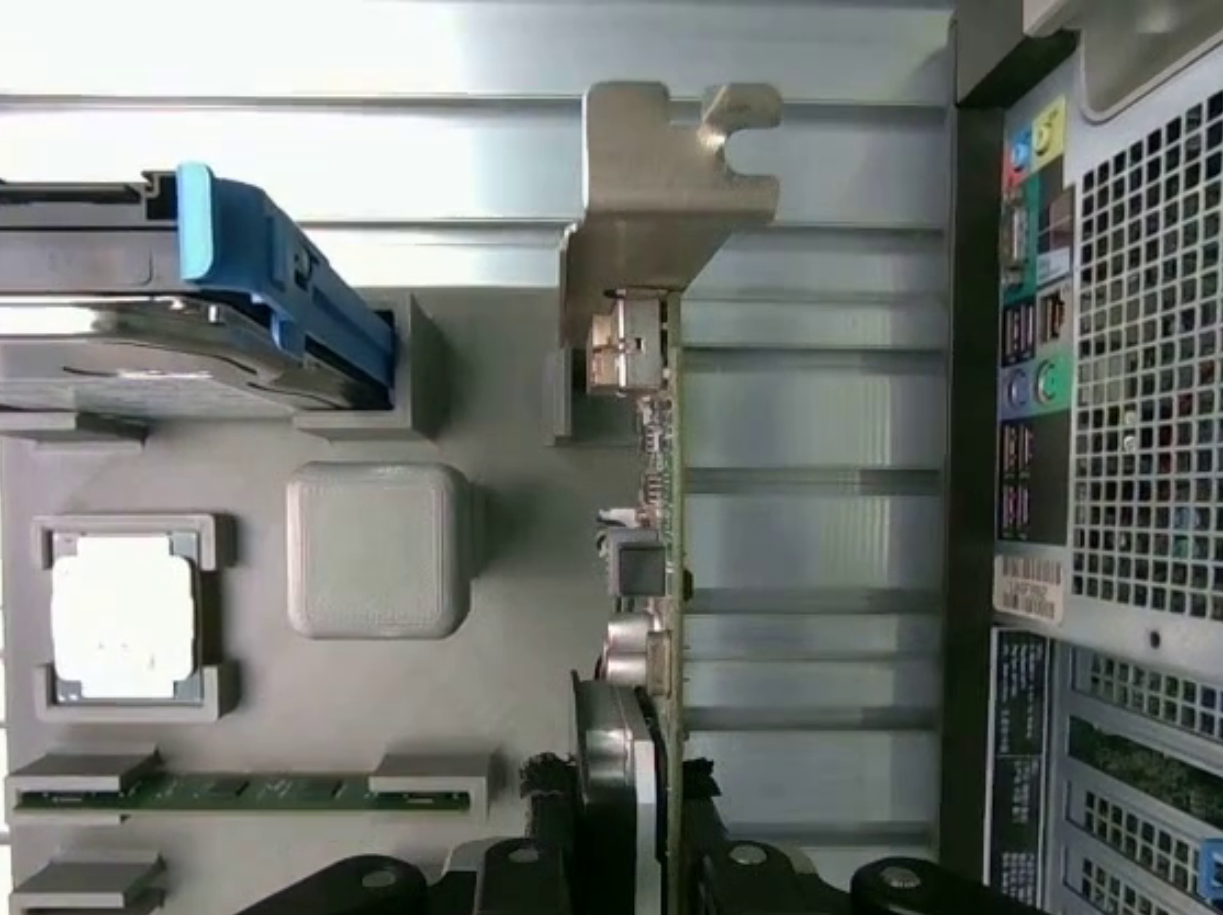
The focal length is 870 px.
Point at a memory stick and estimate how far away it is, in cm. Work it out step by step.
Position in the image: (220, 791)
Opposite edges: (25, 792), (466, 790)
Size in the image = √((466 − 25)² + (792 − 790)²) = 441 px
True size ≈ 13.6 cm
Depth = focal length × true size ÷ size in the image = 870 × 13.6 ÷ 441 = 26.8 cm
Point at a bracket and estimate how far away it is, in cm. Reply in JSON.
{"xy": [666, 191], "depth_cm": 11.2}
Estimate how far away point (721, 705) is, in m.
0.288
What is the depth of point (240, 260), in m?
0.125
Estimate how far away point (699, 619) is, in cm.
28.7
